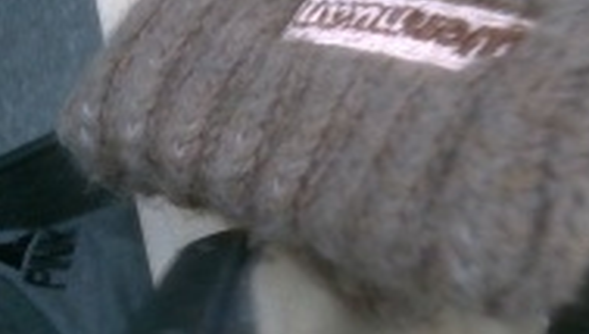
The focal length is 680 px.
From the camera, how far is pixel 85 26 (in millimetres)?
972

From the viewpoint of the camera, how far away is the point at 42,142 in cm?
37.1

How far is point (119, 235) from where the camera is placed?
27.0 cm

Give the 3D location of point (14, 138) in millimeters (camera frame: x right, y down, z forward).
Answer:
(-364, -34, 916)

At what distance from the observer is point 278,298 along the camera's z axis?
0.121 metres

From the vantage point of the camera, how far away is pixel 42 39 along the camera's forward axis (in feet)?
3.203

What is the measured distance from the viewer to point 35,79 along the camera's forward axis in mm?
951

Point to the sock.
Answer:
[416, 107]

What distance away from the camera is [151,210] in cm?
12.4

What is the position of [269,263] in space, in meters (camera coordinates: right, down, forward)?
(-0.004, 0.017, 0.118)

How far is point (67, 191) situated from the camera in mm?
341
